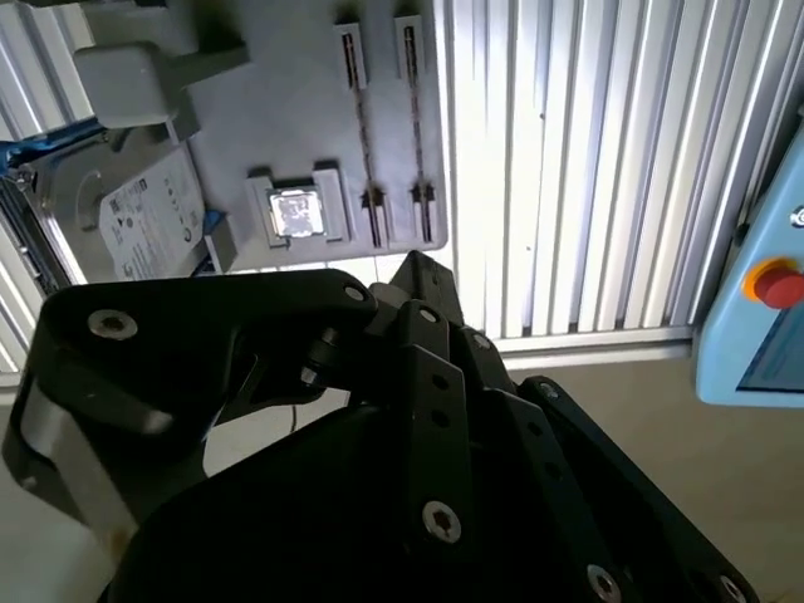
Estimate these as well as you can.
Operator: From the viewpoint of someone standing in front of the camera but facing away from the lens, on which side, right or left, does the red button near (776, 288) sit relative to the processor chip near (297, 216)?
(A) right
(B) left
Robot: A
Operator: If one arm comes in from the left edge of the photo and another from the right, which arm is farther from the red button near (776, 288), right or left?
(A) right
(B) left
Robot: B
